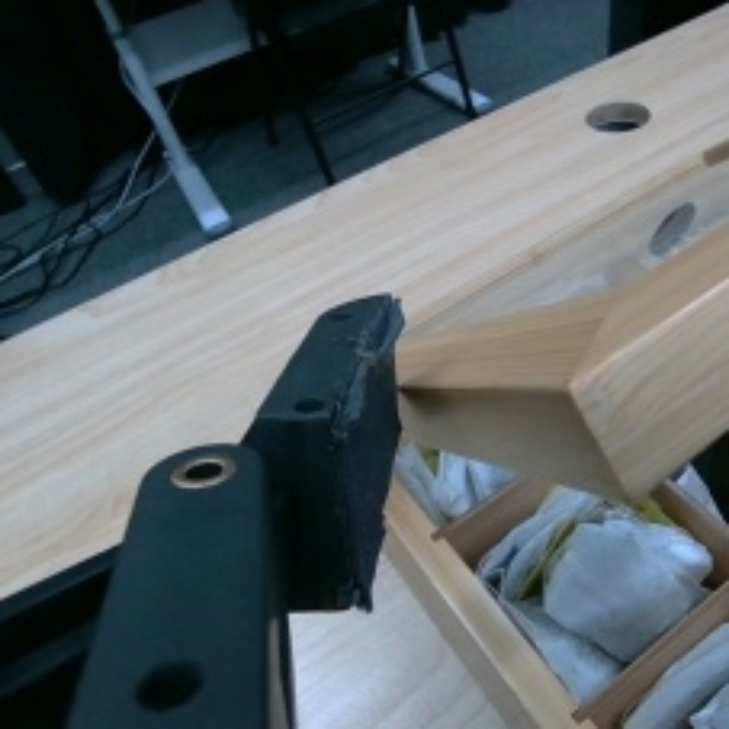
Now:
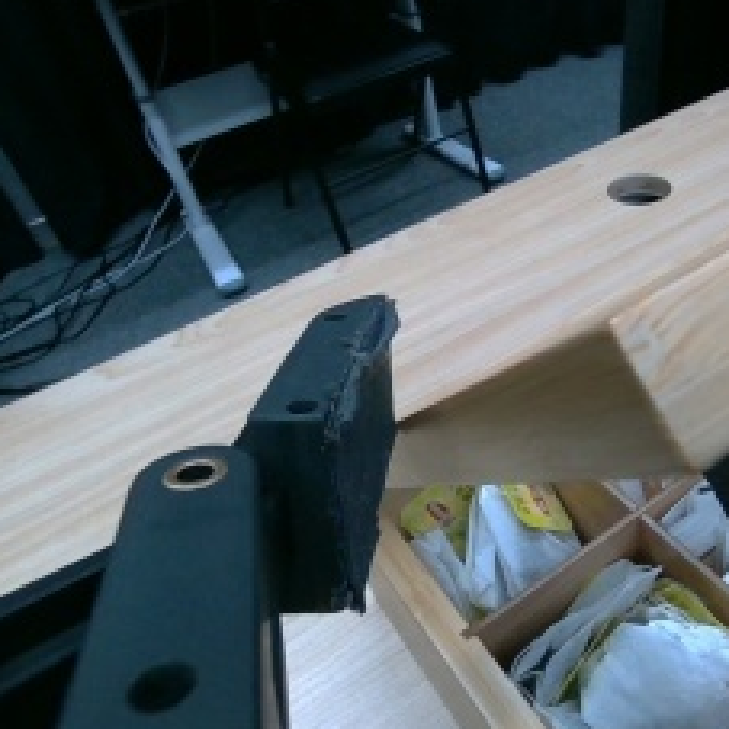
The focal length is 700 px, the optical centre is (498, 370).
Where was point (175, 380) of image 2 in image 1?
[160, 317]
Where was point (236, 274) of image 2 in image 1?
[222, 216]
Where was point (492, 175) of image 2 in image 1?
[479, 108]
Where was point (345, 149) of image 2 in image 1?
[328, 85]
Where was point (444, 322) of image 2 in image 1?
[425, 252]
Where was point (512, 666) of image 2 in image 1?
[479, 565]
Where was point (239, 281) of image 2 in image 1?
[226, 223]
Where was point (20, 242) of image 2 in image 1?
[2, 190]
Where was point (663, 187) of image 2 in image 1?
[641, 114]
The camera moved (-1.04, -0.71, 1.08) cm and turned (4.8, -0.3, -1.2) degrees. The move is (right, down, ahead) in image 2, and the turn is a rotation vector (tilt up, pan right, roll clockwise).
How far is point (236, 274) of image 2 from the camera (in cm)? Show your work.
Match in image 1: (222, 216)
Lens distortion: small
Without the rotation = (222, 216) rotated by (-4.8, 0.3, 1.2) degrees = (233, 271)
Parallax in x = 233 - 236 = -3 px, too small to triangulate
Depth ≈ 173.0 cm
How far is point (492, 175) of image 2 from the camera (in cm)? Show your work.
Match in image 1: (479, 108)
Lens distortion: small
Without the rotation = (479, 108) rotated by (-4.8, 0.3, 1.2) degrees = (488, 173)
Parallax in x = 488 - 492 = -4 px, too small to triangulate
Depth ≈ 202.4 cm
